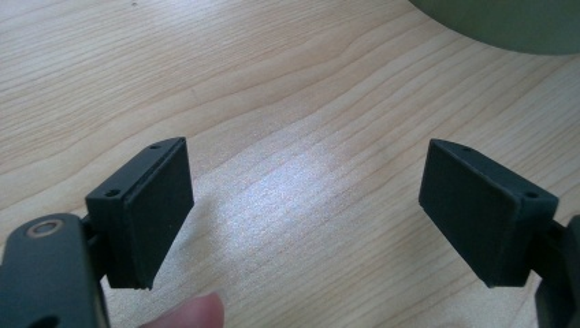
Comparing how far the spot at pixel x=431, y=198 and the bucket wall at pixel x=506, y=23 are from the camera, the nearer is the spot at pixel x=431, y=198.
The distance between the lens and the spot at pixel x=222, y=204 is 117 mm.
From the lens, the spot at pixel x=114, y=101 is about 134 mm away.
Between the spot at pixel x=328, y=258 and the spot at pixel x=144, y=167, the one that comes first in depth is the spot at pixel x=144, y=167.
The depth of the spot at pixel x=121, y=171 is 75 mm.
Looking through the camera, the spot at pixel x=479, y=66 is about 157 mm away.
